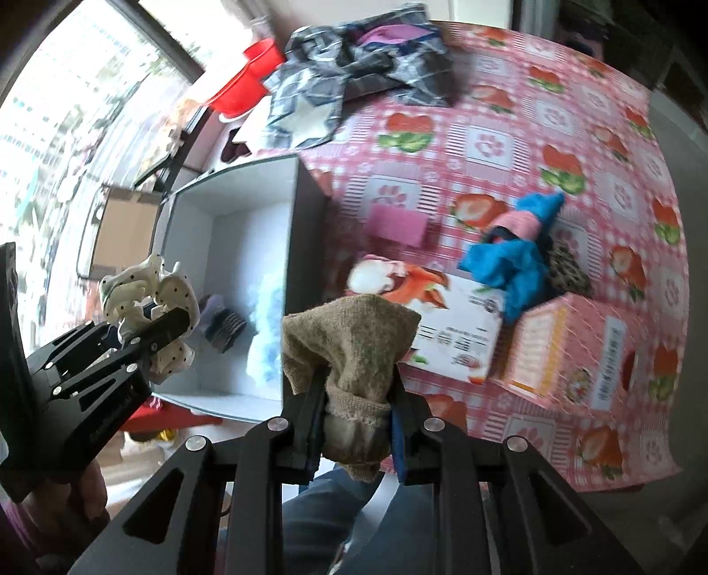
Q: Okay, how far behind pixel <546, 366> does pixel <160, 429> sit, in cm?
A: Close to 51.5 cm.
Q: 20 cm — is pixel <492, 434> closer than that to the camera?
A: No
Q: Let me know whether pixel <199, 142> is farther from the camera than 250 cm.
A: No
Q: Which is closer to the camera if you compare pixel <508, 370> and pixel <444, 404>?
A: That's pixel <508, 370>.
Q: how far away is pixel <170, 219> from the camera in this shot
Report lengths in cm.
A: Close to 29.7 cm.
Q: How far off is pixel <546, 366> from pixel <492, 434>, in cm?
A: roughly 15.5 cm
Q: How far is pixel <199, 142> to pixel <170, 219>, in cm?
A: roughly 128.5 cm
